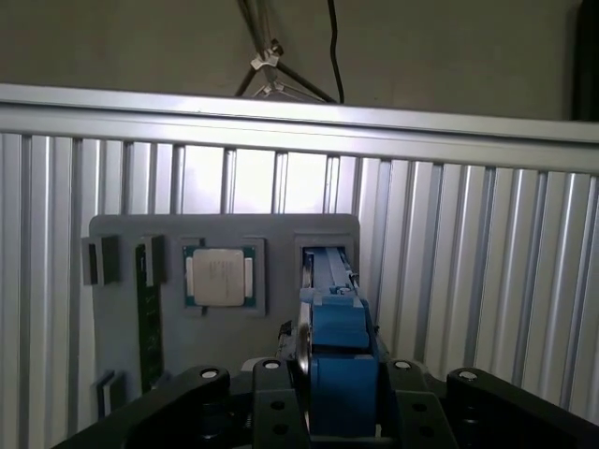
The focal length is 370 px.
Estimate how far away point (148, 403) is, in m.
0.09
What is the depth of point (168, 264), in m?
0.28
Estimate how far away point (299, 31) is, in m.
1.09
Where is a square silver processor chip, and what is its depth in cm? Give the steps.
Position in the image: (217, 285)
Edges: (215, 249), (215, 306)
Span in pixels = 306 - 249 = 57 px
True span ≈ 4.3 cm
Depth = focal length * true span / span in pixels = 370 * 4.3 / 57 = 27.9 cm
